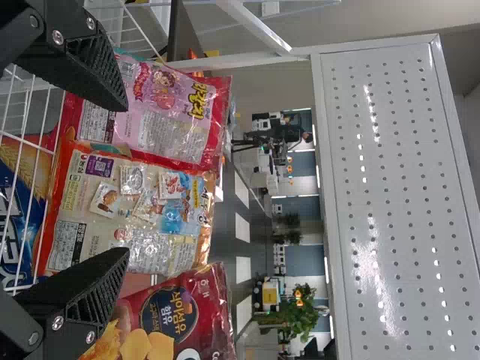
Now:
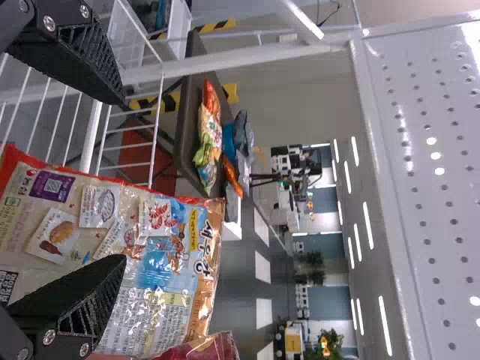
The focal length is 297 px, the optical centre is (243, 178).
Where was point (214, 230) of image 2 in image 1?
[209, 193]
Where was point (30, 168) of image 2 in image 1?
[82, 153]
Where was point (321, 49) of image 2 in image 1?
[289, 59]
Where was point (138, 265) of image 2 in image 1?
[161, 218]
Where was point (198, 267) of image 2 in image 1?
[200, 218]
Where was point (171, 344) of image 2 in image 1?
[184, 267]
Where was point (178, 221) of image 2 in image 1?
[185, 188]
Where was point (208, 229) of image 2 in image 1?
[206, 193]
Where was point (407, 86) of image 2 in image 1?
[347, 94]
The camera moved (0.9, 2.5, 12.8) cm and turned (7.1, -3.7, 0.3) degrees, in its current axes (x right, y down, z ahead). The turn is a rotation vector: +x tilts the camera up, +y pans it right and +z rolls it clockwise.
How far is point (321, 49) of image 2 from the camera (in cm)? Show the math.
Match in image 1: (289, 59)
Lens distortion: small
Corrected for the turn = (289, 59) rotated by (-7.1, 3.7, -0.3) degrees = (306, 99)
Shift in y = 99 - 49 = 50 px
Pixels from centre = 99 - 178 = -79 px
Depth = (focal length * move down - pixels from centre * move ahead) / shift = (297 * 2.5 - (-79) * 12.8) / 50 = (742.5 - (-1011.2)) / 50 = 1753.7 / 50 = 35.1 cm
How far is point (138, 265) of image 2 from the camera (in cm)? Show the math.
Match in image 1: (161, 218)
Lens distortion: small
Corrected for the turn = (161, 218) rotated by (-7.1, 3.7, -0.3) degrees = (180, 256)
Shift in x = 180 - 138 = 42 px
Pixels from centre = 180 - 243 = -63 px
Depth = (focal length * move right - pixels from centre * move ahead) / shift = (297 * 0.9 - (-63) * 12.8) / 42 = (267.3 - (-806.4)) / 42 = 1073.7 / 42 = 25.6 cm
